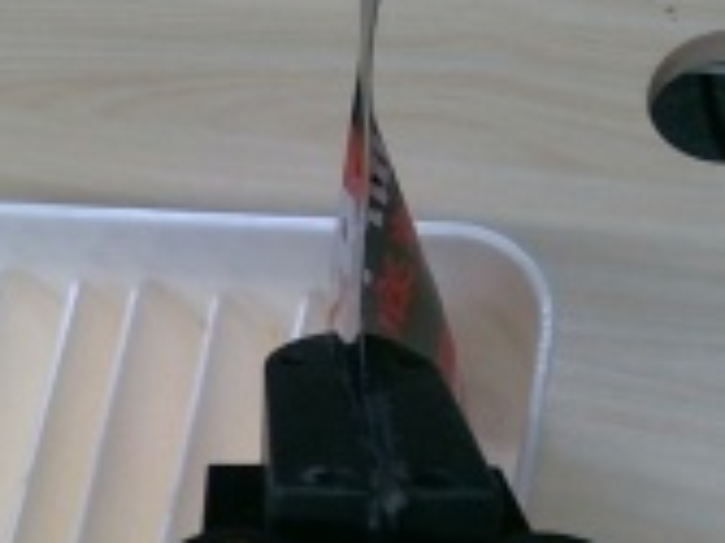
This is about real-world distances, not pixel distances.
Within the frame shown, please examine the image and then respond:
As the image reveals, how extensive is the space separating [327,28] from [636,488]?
0.665 ft

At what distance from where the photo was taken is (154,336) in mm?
273

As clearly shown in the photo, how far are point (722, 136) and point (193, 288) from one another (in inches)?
7.20

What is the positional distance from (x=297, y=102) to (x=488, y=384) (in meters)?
0.14

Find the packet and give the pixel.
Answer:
(384, 245)

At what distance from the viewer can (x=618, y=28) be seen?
34.2 centimetres

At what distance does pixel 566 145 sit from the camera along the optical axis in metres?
0.33

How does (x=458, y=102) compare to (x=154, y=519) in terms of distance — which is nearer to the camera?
(x=154, y=519)

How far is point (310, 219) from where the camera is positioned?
234mm

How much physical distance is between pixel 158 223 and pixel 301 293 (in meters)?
0.04

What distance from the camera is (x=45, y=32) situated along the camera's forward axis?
405 millimetres

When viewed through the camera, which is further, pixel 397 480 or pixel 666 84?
pixel 666 84

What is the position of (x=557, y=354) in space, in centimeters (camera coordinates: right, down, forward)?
(5.9, 2.6, 30.2)

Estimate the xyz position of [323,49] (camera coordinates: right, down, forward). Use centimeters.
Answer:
(-1.6, -8.4, 36.7)

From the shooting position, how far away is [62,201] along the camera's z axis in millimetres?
368

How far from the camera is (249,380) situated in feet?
0.88

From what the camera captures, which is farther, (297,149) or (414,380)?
(297,149)

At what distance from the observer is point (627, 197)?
1.040 ft
